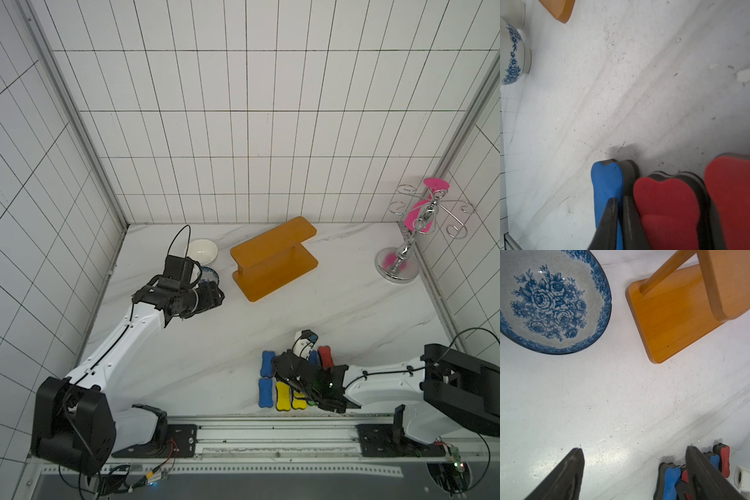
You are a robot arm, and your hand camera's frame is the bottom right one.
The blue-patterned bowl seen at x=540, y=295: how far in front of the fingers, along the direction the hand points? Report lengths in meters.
0.135 meters
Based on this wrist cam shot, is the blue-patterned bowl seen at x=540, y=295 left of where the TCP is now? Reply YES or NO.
YES
